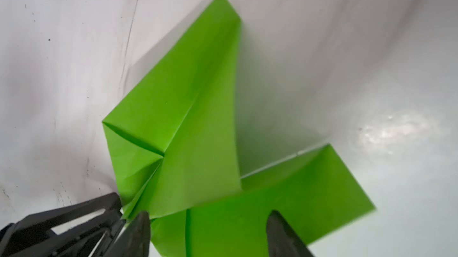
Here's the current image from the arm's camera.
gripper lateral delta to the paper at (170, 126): Left by 2 cm
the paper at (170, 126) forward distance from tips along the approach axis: 6 cm
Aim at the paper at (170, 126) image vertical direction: Up
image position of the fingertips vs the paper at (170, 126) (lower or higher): Lower
